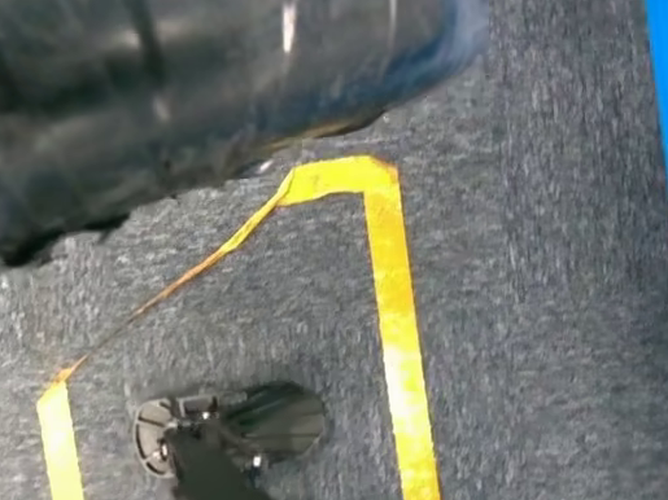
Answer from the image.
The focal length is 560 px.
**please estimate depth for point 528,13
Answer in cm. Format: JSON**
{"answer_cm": 54.6}

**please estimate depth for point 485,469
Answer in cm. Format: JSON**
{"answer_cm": 52.6}

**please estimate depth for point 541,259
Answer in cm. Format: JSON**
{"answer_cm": 53.7}

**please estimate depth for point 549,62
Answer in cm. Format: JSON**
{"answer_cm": 54.5}

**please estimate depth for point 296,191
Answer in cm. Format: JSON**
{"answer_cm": 52.9}

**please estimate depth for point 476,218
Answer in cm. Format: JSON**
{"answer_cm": 53.5}

